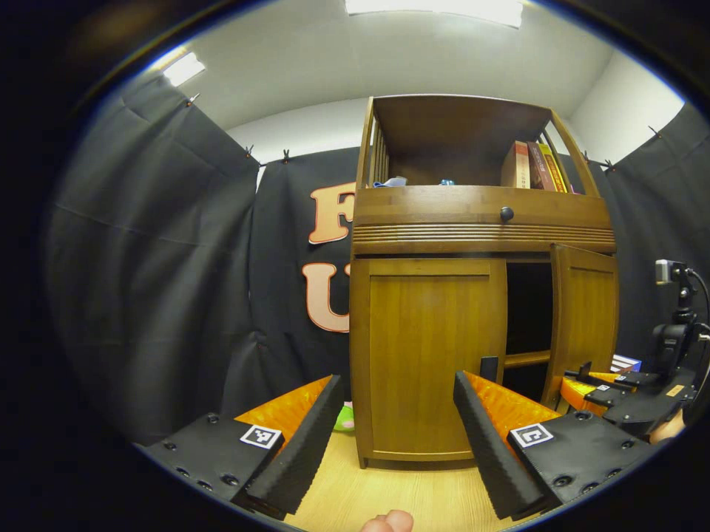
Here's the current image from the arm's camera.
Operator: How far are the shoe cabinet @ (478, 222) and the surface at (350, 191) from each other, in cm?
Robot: I'd say 73.7 centimetres.
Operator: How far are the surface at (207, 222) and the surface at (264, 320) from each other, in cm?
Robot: I'd say 52.0 centimetres.
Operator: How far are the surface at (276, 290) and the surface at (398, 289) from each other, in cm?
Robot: I'd say 74.8 centimetres.
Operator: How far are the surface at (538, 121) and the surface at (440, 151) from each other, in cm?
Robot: I'd say 43.1 centimetres.
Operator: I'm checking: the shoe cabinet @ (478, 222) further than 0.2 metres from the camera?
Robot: Yes
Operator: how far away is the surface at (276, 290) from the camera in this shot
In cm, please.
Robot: I'd say 101.3 centimetres.
